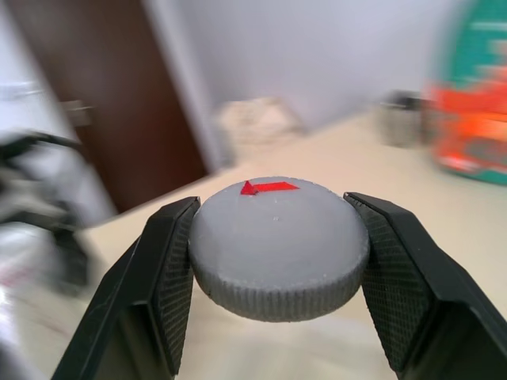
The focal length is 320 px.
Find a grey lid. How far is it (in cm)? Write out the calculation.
Location: (277, 256)
Endpoints: (189, 249), (367, 249)
Apparent size = 367 - 189 = 178 px
Actual size: about 4.4 cm
Distance = focal length * actual size / apparent size = 320 * 4.4 / 178 = 7.9 cm
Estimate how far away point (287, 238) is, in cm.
7.8
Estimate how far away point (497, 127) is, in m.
0.433
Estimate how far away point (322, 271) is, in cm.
7.0
